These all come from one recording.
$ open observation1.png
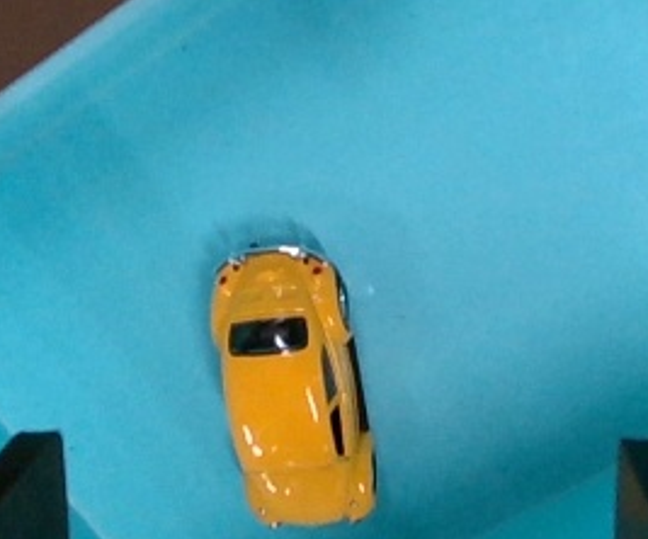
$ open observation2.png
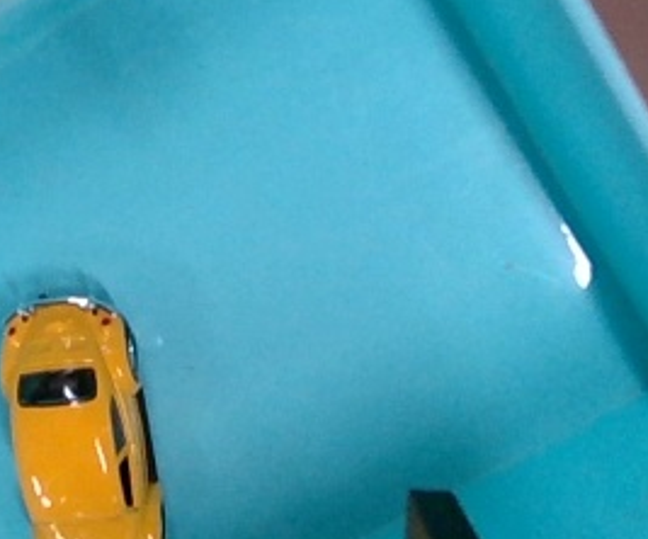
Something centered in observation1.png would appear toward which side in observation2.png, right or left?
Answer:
left
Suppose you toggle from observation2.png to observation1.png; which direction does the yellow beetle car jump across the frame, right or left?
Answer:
right
